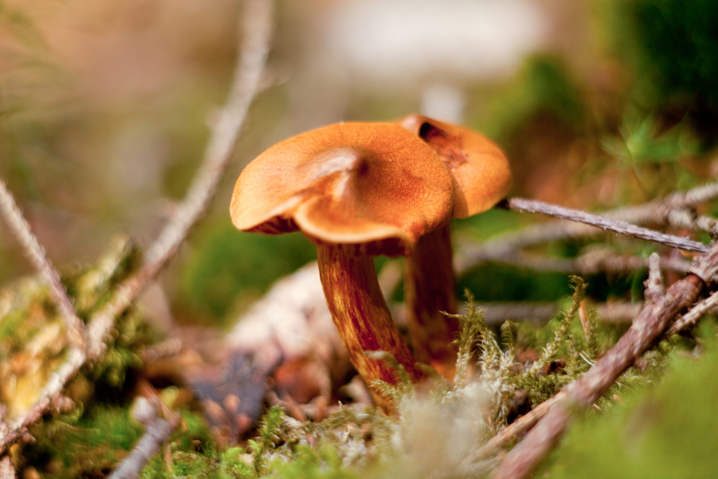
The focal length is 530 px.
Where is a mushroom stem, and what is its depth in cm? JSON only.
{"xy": [431, 300], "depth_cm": 13.2}
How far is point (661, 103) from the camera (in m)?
0.171
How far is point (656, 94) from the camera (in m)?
0.170
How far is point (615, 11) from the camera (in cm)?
17.1
